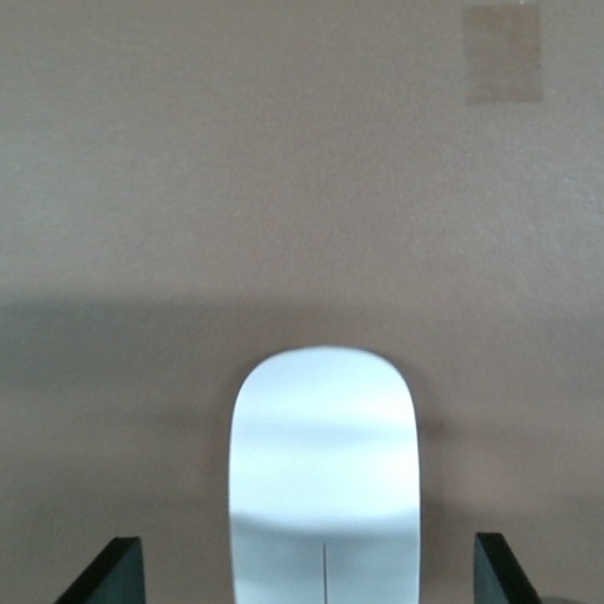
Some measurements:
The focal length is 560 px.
- What would it take, sideways and vertically, for the arm to point at the mouse located at (324, 444) in m? Number only. Positive means right and up.
= 0.00, 0.03
- Tell me whether the jaws would still fall short of the mouse located at (324, 444) once pushed 0.027 m along their axis.
= No.
